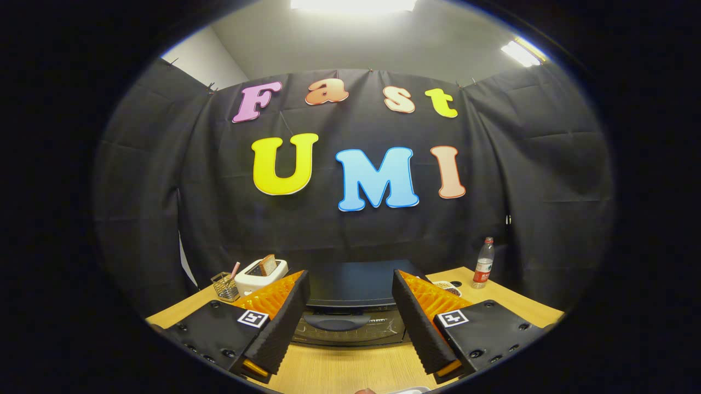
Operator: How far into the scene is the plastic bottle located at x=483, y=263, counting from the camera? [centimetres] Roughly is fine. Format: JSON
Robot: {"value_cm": 44}
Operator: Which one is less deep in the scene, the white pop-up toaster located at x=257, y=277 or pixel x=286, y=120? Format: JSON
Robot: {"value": "white pop-up toaster located at x=257, y=277"}
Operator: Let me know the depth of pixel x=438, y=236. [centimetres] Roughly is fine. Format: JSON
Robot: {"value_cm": 76}
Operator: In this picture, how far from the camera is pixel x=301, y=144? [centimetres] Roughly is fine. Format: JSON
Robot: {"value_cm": 73}
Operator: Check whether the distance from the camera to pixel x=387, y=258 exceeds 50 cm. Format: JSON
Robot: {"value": true}
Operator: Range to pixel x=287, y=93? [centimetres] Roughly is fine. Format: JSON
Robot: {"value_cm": 75}
